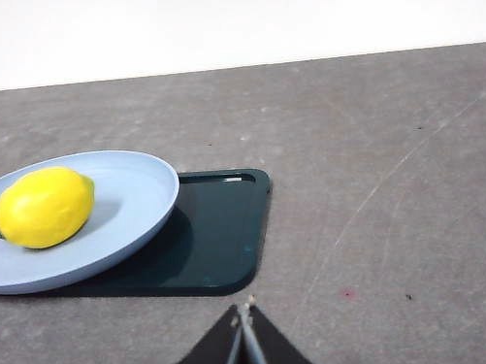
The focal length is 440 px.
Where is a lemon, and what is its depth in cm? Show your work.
Pixel: (46, 206)
Endpoints: (44, 168), (44, 247)
Size in pixels = 247 - 168 = 79 px
Actual size ≈ 6.3 cm
Distance from the camera = focal length * actual size / size in pixels = 440 * 6.3 / 79 = 35.1 cm
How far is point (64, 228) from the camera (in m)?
0.343
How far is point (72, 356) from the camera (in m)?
0.272
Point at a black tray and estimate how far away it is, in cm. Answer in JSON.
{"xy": [206, 251], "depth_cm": 33.2}
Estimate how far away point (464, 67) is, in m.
0.586
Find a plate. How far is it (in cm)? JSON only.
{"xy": [136, 184], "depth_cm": 40.8}
